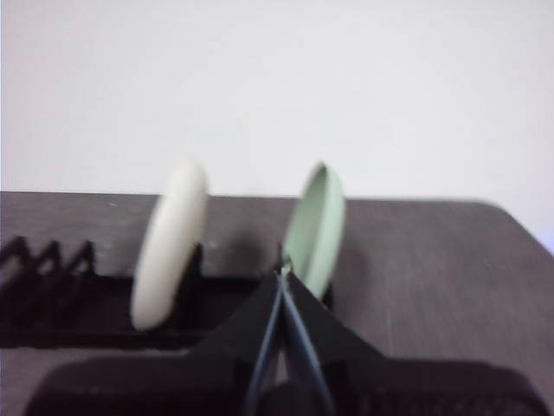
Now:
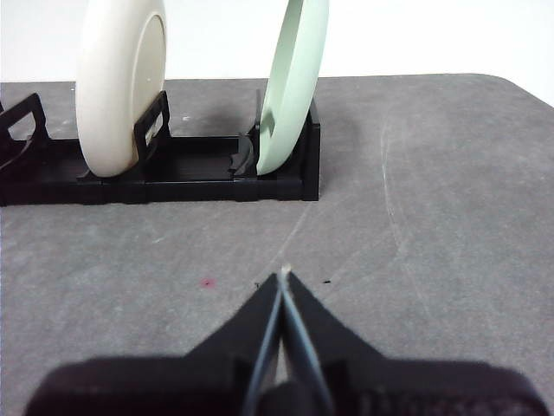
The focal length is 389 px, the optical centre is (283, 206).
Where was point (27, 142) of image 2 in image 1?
[76, 279]
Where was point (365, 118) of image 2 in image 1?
[373, 251]
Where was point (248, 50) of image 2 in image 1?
[269, 175]
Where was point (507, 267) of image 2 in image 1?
out of view
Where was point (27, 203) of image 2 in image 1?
[75, 344]
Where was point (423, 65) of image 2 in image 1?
[426, 191]
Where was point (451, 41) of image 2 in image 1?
[451, 172]
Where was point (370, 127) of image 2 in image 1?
[377, 263]
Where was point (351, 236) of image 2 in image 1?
hidden
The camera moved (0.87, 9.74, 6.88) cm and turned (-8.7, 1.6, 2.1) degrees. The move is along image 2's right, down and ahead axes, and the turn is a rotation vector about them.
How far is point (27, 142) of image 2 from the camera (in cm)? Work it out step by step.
In image 1: (76, 279)
Lens distortion: small
Without the rotation = (76, 279) rotated by (8.7, -1.6, -2.1) degrees = (68, 227)
Disparity in y = 227 - 142 = 85 px
Pixels from centre = 227 - 206 = 21 px
Depth = (focal length * move down - pixels from centre * move ahead) / disparity = (389 * 9.74 - 21 * 6.88) / 85 = (3788.86 - 144.48) / 85 = 3644.38 / 85 = 42.9 cm
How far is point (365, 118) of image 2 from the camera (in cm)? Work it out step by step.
In image 1: (373, 251)
Lens distortion: small
Without the rotation = (373, 251) rotated by (8.7, -1.6, -2.1) degrees = (362, 189)
Disparity in y = 189 - 118 = 71 px
Pixels from centre = 189 - 206 = -17 px
Depth = (focal length * move down - pixels from centre * move ahead) / disparity = (389 * 9.74 - (-17) * 6.88) / 71 = (3788.86 - (-116.96)) / 71 = 3905.82 / 71 = 55.0 cm
